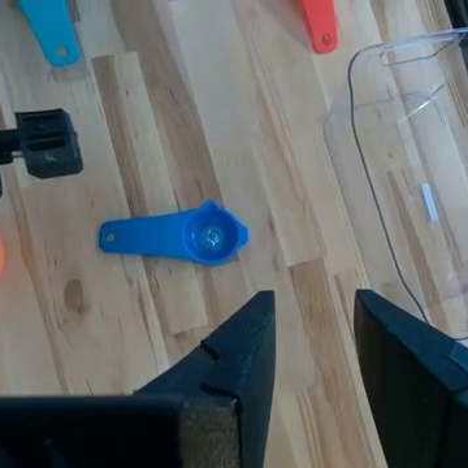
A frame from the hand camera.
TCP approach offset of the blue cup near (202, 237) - 0.275 metres
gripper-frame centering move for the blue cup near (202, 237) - 0.085 metres to the left, 0.086 metres down
